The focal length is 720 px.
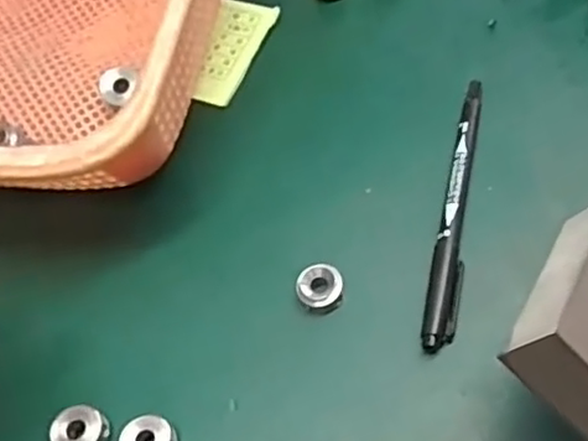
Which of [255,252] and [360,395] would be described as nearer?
[360,395]

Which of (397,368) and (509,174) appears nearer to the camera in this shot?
(397,368)

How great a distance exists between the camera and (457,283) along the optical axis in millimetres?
298

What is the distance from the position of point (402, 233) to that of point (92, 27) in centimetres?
20.1

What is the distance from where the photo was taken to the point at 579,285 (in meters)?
0.191

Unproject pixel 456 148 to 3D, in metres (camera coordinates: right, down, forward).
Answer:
(0.075, -0.033, 0.328)

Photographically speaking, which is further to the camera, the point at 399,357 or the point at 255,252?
the point at 255,252

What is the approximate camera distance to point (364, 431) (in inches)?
10.98

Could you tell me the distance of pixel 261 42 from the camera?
392 mm

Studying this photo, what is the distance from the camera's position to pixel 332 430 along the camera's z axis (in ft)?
0.925

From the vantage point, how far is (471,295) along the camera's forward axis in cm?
30.1

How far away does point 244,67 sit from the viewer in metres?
0.386

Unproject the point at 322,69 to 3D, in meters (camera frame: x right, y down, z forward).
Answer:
(0.016, -0.076, 0.374)

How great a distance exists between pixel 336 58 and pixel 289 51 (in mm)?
26

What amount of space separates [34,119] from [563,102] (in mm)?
258

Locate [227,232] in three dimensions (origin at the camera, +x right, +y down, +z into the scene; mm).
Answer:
(-29, 6, 337)

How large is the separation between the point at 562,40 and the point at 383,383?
0.201 meters

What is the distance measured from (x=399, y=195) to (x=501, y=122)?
65 millimetres

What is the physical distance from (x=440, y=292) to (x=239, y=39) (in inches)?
7.20

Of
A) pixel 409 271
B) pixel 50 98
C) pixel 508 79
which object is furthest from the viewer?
pixel 50 98

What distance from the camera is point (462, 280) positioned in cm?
30.3

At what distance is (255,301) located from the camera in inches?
12.51

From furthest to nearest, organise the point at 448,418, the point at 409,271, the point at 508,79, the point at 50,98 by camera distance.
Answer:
the point at 50,98 > the point at 508,79 > the point at 409,271 > the point at 448,418
